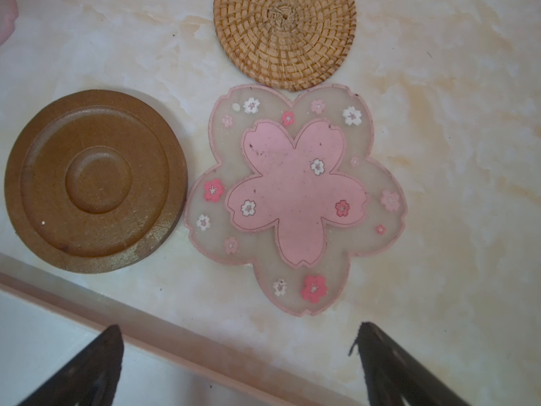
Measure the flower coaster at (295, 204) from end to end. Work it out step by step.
Physical size ≈ 14.9 cm
Endpoints: (209, 123), (385, 248)
Size in the image = √((385 − 209)² + (248 − 123)²) = 216 px
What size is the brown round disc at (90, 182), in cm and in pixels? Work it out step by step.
Physical size ≈ 11.1 cm
Endpoints: (7, 210), (182, 152)
Size in the image = √((182 − 7)² + (210 − 152)²) = 184 px
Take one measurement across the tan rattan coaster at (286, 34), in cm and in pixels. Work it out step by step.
Physical size ≈ 9.9 cm
Endpoints: (220, 41), (352, 41)
Size in the image = 352 − 220 = 132 px
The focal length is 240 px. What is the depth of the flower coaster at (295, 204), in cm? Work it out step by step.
Depth = focal length × physical size ÷ size in the image = 240 × 14.9 ÷ 216 = 16.6 cm
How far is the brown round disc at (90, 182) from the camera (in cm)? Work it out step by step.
Depth = focal length × physical size ÷ size in the image = 240 × 11.1 ÷ 184 = 14.5 cm
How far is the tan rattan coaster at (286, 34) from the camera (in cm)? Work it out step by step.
Depth = focal length × physical size ÷ size in the image = 240 × 9.9 ÷ 132 = 18.0 cm
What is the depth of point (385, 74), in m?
0.19
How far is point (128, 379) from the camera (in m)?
0.15
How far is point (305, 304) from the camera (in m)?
0.16
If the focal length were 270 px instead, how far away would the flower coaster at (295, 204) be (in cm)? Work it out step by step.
Depth = focal length × physical size ÷ size in the image = 270 × 14.9 ÷ 216 = 18.6 cm
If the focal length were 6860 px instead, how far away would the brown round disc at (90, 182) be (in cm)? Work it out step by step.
Depth = focal length × physical size ÷ size in the image = 6860 × 11.1 ÷ 184 = 413.8 cm
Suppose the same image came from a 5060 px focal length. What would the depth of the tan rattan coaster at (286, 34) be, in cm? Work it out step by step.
Depth = focal length × physical size ÷ size in the image = 5060 × 9.9 ÷ 132 = 379.5 cm
